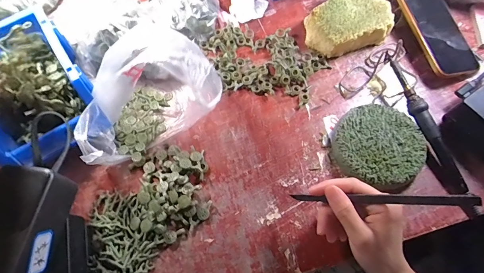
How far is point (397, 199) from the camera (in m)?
0.278
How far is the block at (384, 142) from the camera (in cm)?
36.7
